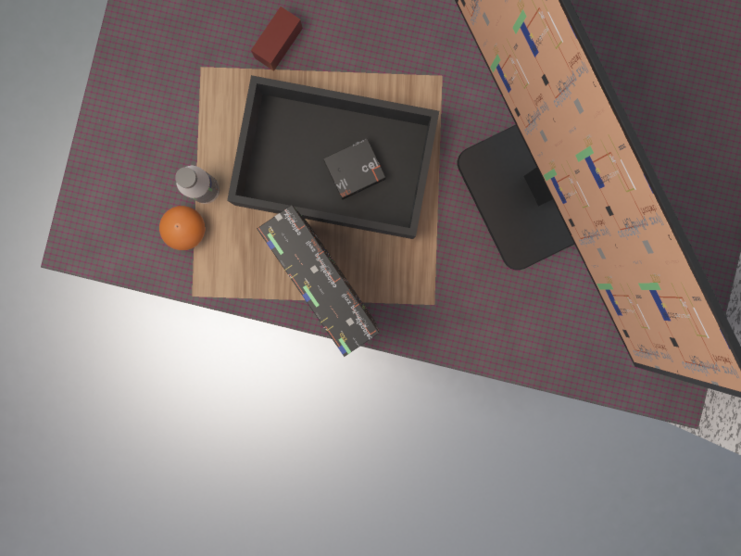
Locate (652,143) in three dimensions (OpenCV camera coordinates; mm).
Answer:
(469, -224, 1321)

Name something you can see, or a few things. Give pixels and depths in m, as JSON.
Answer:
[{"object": "block", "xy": [277, 38], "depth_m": 1.273}, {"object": "bottle", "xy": [197, 184], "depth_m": 1.193}]

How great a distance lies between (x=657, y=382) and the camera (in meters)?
1.317

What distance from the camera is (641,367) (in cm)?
114.0

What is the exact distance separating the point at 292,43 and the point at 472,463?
3.615ft

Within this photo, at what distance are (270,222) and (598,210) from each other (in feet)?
1.363

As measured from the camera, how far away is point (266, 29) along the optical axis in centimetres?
127.3

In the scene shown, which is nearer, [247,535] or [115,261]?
[115,261]

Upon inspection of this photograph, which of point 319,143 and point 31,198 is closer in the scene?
point 319,143

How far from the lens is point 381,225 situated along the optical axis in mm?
1241

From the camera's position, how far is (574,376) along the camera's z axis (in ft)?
4.317

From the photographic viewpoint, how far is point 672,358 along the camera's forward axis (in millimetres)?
987

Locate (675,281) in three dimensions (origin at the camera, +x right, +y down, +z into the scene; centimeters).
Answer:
(33.0, 0.4, 86.0)

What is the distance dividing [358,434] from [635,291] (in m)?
1.051

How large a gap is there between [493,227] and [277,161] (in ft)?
1.221

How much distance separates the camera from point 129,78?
1317 millimetres

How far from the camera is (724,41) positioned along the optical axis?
1.324 m

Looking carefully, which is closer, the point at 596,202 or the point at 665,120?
the point at 596,202
